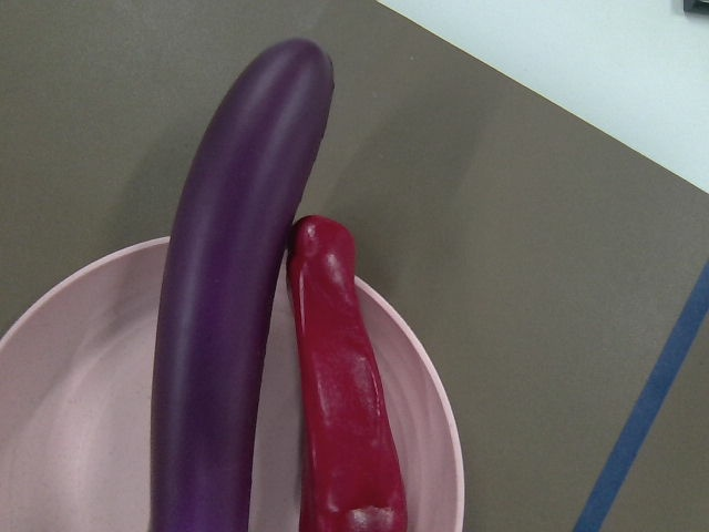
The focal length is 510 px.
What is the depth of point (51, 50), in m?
0.26
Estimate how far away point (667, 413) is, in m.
0.23
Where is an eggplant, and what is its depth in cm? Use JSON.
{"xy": [252, 165], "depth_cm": 17.5}
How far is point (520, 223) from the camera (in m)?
0.25
